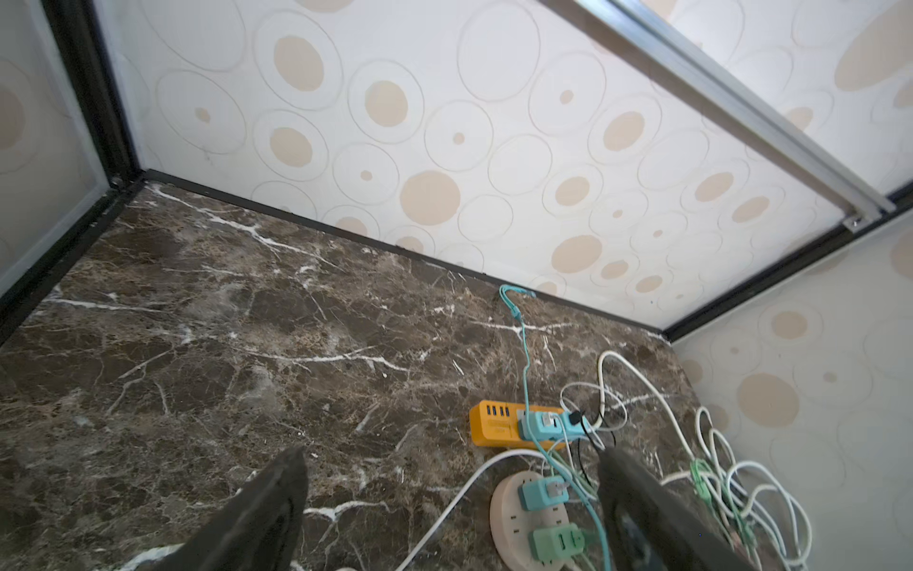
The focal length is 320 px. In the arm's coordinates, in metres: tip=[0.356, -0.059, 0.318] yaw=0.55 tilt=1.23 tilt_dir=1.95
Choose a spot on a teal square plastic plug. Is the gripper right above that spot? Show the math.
Teal square plastic plug: at (559, 542)
Where the gripper would land: (309, 554)
Error right in the image ≈ 0.246 m
Error up in the image ≈ 0.009 m
Image right, in the arm's axes = (cos(yaw), sin(yaw)) = (cos(0.55), sin(0.55)) = (0.853, 0.523)
Image up, in the arm's axes = (-sin(yaw), cos(yaw)) = (-0.523, 0.853)
Move = error right * image right + error up * image up = 0.246 * (0.853, 0.523) + 0.009 * (-0.523, 0.853) = (0.205, 0.136) m
New position = tip + move = (0.356, -0.059) + (0.205, 0.136) = (0.561, 0.077) m
Length of the move = sqrt(0.205^2 + 0.136^2) = 0.246 m
Lined up (within 0.02 m)? 0.246 >= 0.02, so no
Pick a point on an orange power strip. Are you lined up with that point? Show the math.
Orange power strip: at (496, 417)
Where the gripper would land: (309, 554)
Error right in the image ≈ 0.207 m
Error up in the image ≈ 0.142 m
Image right, in the arm's axes = (cos(yaw), sin(yaw)) = (cos(0.55), sin(0.55)) = (0.853, 0.523)
Image up, in the arm's axes = (-sin(yaw), cos(yaw)) = (-0.523, 0.853)
Move = error right * image right + error up * image up = 0.207 * (0.853, 0.523) + 0.142 * (-0.523, 0.853) = (0.102, 0.229) m
New position = tip + move = (0.356, -0.059) + (0.102, 0.229) = (0.458, 0.170) m
Length of the move = sqrt(0.102^2 + 0.229^2) = 0.251 m
Lined up (within 0.02 m)? 0.251 >= 0.02, so no
